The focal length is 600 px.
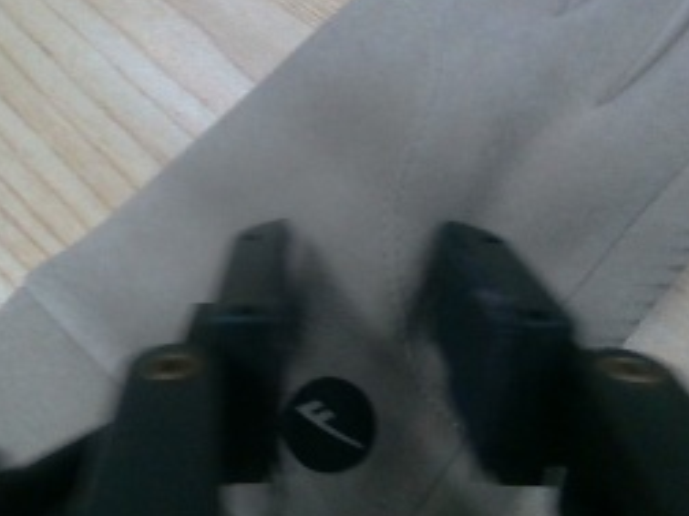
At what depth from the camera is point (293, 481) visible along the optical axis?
87 mm

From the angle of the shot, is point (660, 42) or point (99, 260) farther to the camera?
point (660, 42)

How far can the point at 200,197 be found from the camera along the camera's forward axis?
0.335 ft

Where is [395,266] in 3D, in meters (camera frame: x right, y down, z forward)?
(0.008, 0.001, 0.098)

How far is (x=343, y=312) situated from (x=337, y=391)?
13mm

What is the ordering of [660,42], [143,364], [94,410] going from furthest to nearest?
[660,42], [94,410], [143,364]

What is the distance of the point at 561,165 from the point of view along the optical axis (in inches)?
4.22

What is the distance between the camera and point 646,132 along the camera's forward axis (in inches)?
4.37

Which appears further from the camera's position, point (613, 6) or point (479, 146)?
point (613, 6)

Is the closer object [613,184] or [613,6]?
[613,184]

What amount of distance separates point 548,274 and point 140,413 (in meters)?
0.069

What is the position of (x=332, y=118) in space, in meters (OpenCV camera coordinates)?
(-0.002, -0.026, 0.110)

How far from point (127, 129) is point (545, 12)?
0.301ft

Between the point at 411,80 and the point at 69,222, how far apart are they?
73mm

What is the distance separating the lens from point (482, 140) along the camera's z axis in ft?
0.354

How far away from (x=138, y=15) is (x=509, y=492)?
0.410 feet

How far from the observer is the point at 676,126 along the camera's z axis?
0.112 m

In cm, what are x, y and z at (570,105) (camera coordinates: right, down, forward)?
(4.2, -2.9, 11.4)

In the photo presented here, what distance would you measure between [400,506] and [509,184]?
5.6 cm

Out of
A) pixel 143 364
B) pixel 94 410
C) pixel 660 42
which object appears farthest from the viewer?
pixel 660 42

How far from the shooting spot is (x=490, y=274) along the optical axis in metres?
0.082

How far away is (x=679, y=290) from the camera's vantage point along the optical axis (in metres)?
0.113

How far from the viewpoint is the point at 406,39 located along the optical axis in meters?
0.120
